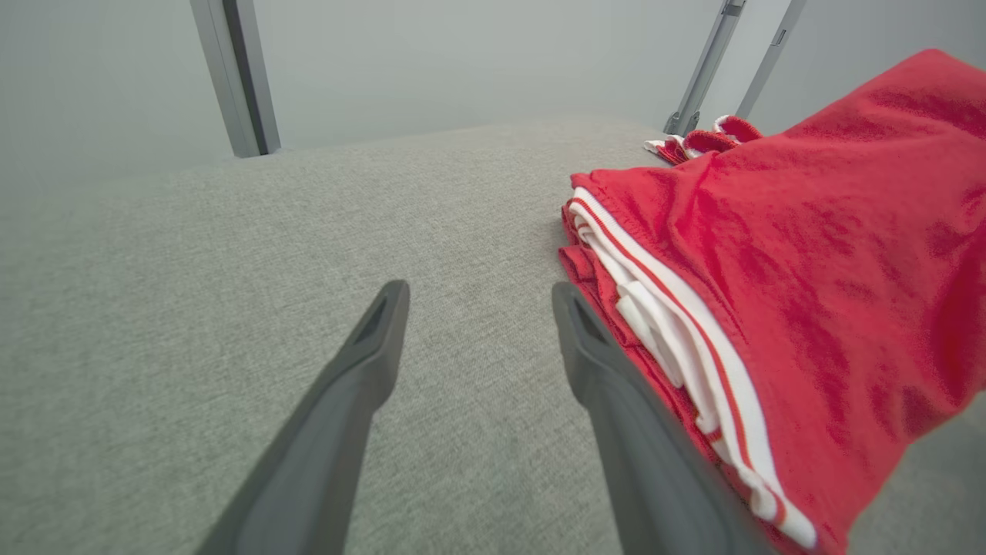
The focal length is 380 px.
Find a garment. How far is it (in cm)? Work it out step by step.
Pixel: (775, 263)
Endpoints: (763, 138), (883, 480)
Apparent size = √((883 - 763)² + (480 - 138)²) = 362 px
Physical size ≈ 15.8 cm
Distance = focal length · physical size / apparent size = 380 · 15.8 / 362 = 16.6 cm
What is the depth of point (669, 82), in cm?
91.8
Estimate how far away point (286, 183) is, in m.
0.24
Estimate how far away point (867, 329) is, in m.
0.14
